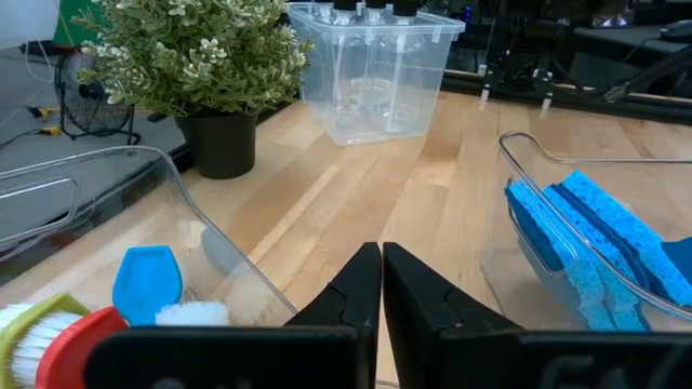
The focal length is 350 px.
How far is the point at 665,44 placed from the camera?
2.950ft

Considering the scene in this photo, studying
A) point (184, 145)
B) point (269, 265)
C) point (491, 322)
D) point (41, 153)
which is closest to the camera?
point (491, 322)

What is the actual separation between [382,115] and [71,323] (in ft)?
1.275

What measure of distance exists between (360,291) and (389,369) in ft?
0.559

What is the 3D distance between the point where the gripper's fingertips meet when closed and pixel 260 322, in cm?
16.2

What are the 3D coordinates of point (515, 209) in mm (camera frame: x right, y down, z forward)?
(105, 6, 220)

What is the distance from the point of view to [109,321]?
187 mm

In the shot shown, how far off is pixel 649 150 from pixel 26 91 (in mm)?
4322

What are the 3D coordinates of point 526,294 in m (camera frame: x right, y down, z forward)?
(0.138, 0.075, 0.272)

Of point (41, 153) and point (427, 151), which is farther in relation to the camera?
point (41, 153)

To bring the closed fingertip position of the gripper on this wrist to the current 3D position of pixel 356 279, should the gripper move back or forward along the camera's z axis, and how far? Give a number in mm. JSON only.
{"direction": "back", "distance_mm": 32}

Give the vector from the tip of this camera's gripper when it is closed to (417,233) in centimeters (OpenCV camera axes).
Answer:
(5.4, 1.4, 21.8)

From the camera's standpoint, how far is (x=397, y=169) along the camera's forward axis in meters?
0.428

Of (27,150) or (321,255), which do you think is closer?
(321,255)

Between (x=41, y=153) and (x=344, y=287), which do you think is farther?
(x=41, y=153)

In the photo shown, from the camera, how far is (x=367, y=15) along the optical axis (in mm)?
495

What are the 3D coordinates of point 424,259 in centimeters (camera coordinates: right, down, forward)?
(6.4, 5.2, 29.9)

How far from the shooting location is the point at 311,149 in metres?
0.463

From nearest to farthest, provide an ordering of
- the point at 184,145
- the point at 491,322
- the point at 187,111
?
1. the point at 491,322
2. the point at 187,111
3. the point at 184,145

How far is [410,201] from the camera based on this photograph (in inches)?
14.56

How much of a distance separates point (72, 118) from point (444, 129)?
10.001 ft

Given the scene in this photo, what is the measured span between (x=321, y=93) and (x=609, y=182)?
0.382m

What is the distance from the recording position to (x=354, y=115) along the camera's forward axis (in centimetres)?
45.3

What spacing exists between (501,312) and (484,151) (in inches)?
10.96

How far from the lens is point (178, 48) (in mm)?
280

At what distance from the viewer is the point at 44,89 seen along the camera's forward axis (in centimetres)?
319.0

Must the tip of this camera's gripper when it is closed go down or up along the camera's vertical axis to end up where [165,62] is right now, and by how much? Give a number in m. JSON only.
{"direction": "up", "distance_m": 0.126}
